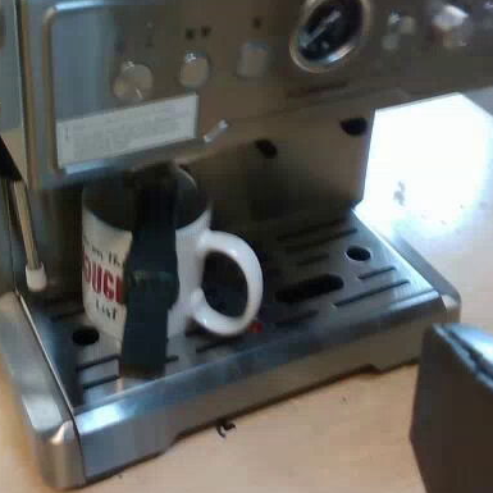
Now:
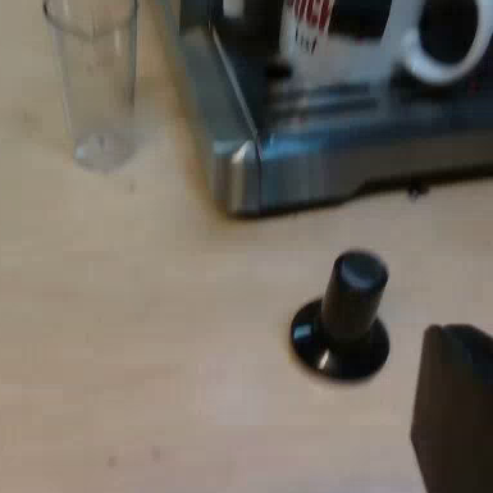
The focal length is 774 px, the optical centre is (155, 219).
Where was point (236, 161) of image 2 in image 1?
[57, 443]
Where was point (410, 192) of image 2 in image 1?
[218, 430]
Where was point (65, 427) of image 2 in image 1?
out of view
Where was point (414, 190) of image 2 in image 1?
[221, 427]
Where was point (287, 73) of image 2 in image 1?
[95, 338]
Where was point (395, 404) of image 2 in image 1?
out of view
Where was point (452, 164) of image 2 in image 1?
[250, 401]
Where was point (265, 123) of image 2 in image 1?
[80, 395]
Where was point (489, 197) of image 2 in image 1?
[287, 421]
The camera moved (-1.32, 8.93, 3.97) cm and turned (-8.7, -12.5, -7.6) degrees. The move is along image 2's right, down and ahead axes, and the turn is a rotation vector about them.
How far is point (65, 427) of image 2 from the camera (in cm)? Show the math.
In image 1: out of view, so can't triangulate
Depth by eye ≈ 37.5 cm
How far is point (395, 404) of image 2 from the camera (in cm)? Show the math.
In image 1: out of view, so can't triangulate
Depth by eye ≈ 38.4 cm
